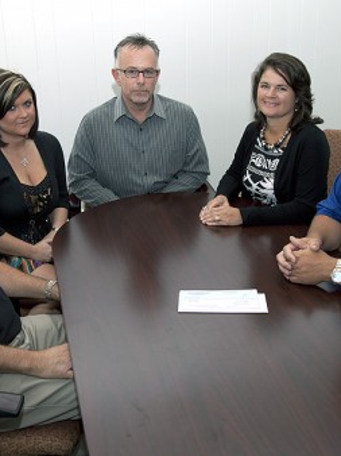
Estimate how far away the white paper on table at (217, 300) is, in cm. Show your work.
Edges: (177, 301), (266, 301)
True size ≈ 24.1 cm
Size in the image = 266 - 177 = 89 px
Focal length ≈ 540 px
Distance from the camera = focal length × true size / size in the image = 540 × 24.1 / 89 = 146.2 cm
